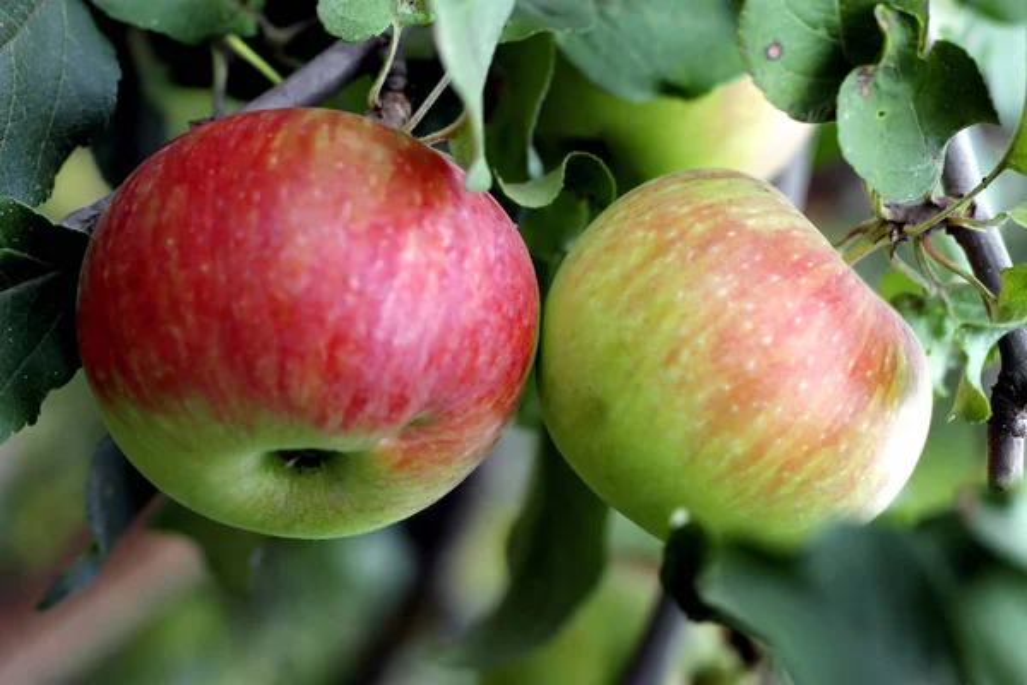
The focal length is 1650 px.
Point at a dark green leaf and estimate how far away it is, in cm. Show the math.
Position in the image: (841, 607)
Opposite edges: (673, 579), (950, 637)
Size in pixels = √((950 − 673)² + (637 − 579)²) = 283 px
True size ≈ 4.1 cm
Depth = focal length × true size ÷ size in pixels = 1650 × 4.1 ÷ 283 = 23.9 cm
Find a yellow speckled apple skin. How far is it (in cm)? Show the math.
Position in the image: (730, 365)
Opposite edges: (569, 259), (904, 482)
Size in pixels = √((904 − 569)² + (482 − 259)²) = 402 px
True size ≈ 6.9 cm
Depth = focal length × true size ÷ size in pixels = 1650 × 6.9 ÷ 402 = 28.3 cm
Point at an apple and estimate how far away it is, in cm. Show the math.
Position in the image: (303, 321)
Opposite edges: (81, 290), (533, 355)
Size in pixels = √((533 − 81)² + (355 − 290)²) = 457 px
True size ≈ 7.2 cm
Depth = focal length × true size ÷ size in pixels = 1650 × 7.2 ÷ 457 = 26.0 cm
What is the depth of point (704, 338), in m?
0.278
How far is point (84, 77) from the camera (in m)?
0.316
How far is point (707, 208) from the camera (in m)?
0.291
